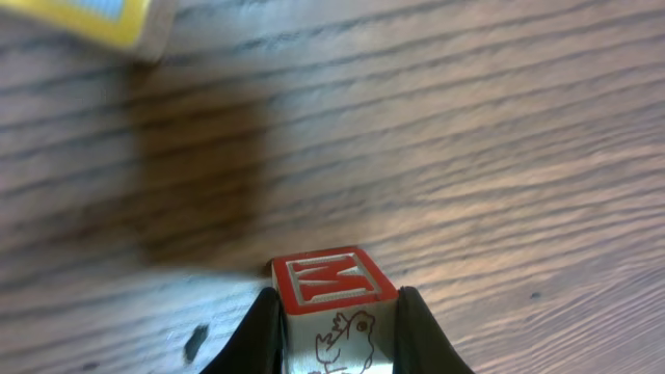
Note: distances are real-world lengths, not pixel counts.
- How far is the spot at pixel (306, 212) from the spot at pixel (515, 286)?
- approx 0.105 m
- distance camera the spot at pixel (233, 225)
- It's 0.100 m away.
- How far away does the spot at pixel (306, 212) sit from the point where this was shot?
- Approximately 0.107 m.
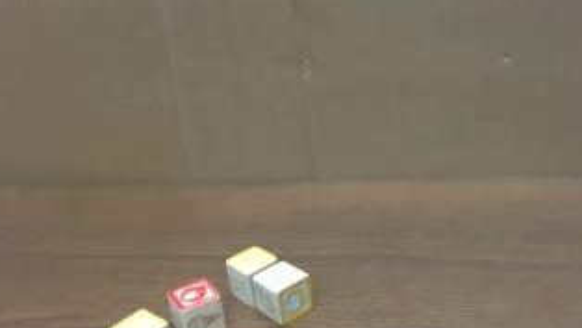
- How far is the spot at pixel (401, 104) from the spot at pixel (186, 312)?
- approx 0.318 m
- distance camera the spot at pixel (384, 173)
- It's 0.641 m away.
- How far away does the spot at pixel (75, 171) sit from the point where this was shot?
- Approximately 0.747 m.
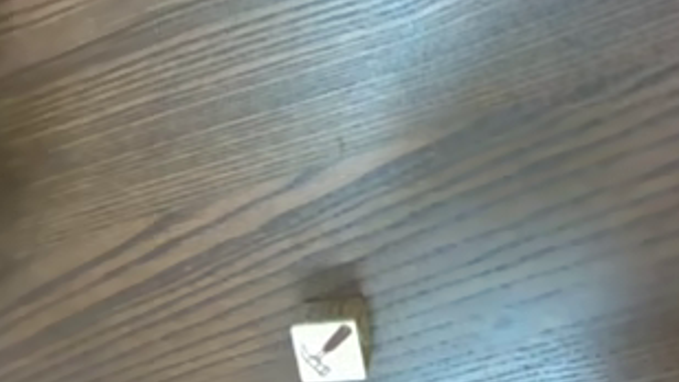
- How far is the spot at pixel (95, 45) from the spot at pixel (53, 286)?
- approx 0.130 m
- distance camera the spot at pixel (277, 231)
- It's 0.344 m away.
- How far away does the spot at pixel (53, 286) sit from the point where this was shot?
- Approximately 0.370 m.
